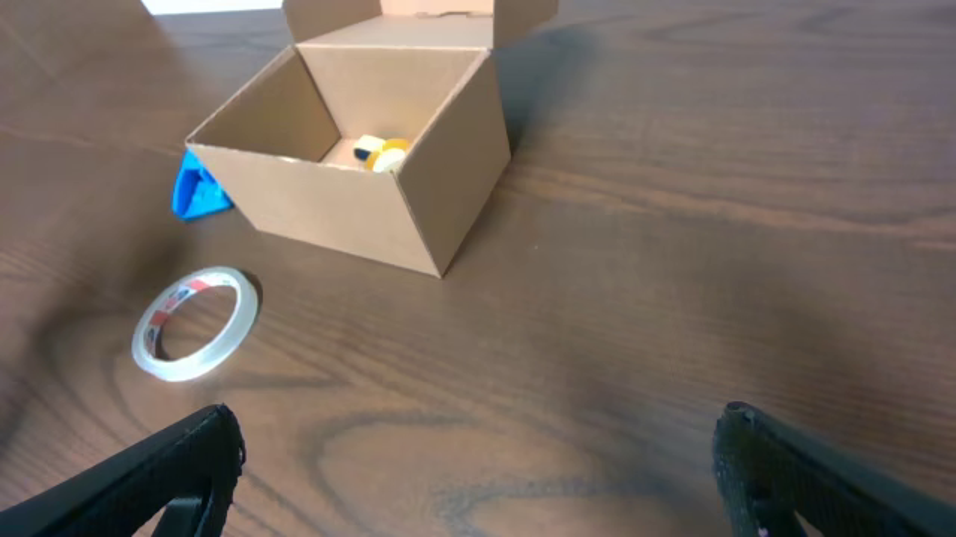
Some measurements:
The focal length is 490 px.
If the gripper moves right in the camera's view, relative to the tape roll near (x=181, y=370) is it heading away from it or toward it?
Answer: away from it
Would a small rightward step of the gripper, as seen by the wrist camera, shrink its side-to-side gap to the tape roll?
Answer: no
